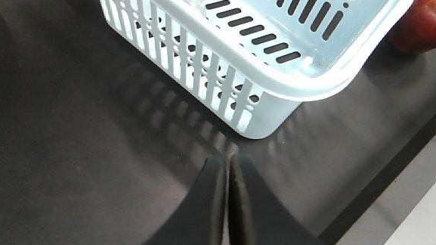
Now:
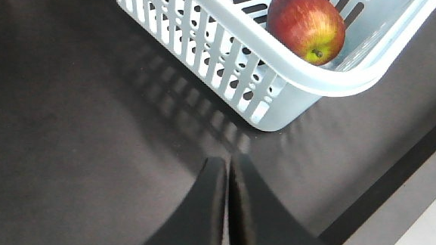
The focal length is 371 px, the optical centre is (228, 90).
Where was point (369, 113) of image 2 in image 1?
[355, 116]
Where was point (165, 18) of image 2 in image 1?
[150, 35]
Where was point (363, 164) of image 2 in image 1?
[351, 167]
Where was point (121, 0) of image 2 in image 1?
[110, 20]
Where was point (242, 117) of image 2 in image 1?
[229, 126]
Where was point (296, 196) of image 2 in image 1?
[285, 201]
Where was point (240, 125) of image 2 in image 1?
[228, 134]
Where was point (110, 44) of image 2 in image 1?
[101, 63]
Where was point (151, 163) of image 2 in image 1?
[143, 175]
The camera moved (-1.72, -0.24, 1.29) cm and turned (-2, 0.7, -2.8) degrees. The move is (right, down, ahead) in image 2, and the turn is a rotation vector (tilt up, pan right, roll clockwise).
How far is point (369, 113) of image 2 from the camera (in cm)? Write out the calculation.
Same point in image 1: (355, 116)
Lens distortion: small
With the camera's turn undone = (355, 116) rotated by (2, -0.7, 2.8) degrees = (349, 109)
Disparity in x = 349 - 369 = -20 px
Pixels from centre = 349 - 228 = 121 px
Depth = (focal length · move right - pixels from centre · move ahead) / disparity = (371 · (-1.72) - 121 · 1.29) / (-20) = (-638.12 - 156.09) / (-20) = -794.21 / (-20) = 39.7 cm
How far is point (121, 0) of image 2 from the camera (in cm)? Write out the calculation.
Same point in image 1: (110, 20)
Lens distortion: small
With the camera's turn undone = (110, 20) rotated by (2, -0.7, 2.8) degrees = (108, 0)
Disparity in x = 108 - 121 = -13 px
Pixels from centre = 108 - 228 = -120 px
Depth = (focal length · move right - pixels from centre · move ahead) / disparity = (371 · (-1.72) - (-120) · 1.29) / (-13) = (-638.12 - (-154.8)) / (-13) = -483.32 / (-13) = 37.2 cm
